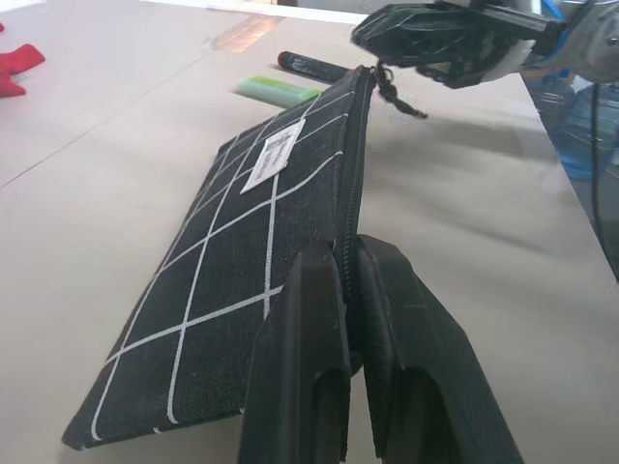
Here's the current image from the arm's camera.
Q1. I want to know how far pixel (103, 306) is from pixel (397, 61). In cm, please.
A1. 21.1 cm

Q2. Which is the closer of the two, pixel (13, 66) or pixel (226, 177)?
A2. Pixel (226, 177)

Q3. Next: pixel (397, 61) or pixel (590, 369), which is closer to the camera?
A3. Pixel (590, 369)

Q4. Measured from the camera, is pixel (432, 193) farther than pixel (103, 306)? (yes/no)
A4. Yes

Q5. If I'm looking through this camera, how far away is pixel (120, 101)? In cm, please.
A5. 38.3 cm

